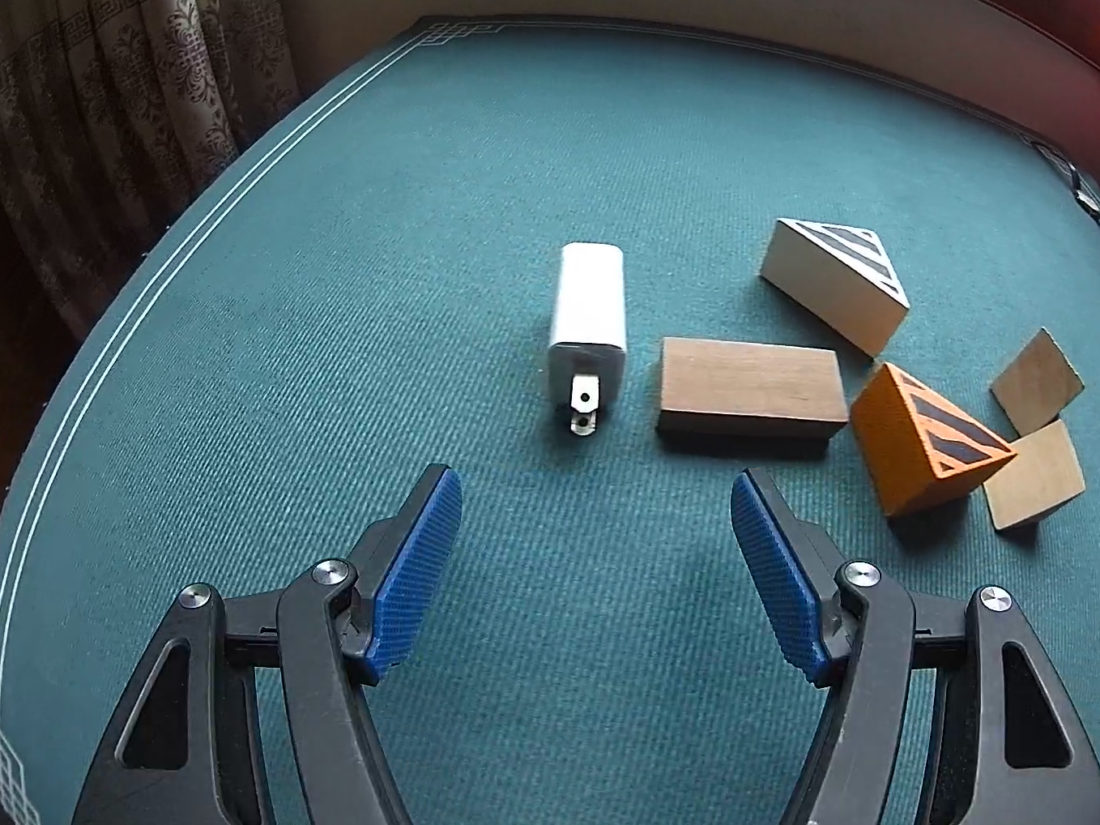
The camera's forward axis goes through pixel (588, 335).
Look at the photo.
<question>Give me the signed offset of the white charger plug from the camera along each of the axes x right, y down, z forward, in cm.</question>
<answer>(-0.1, -0.4, 13.8)</answer>
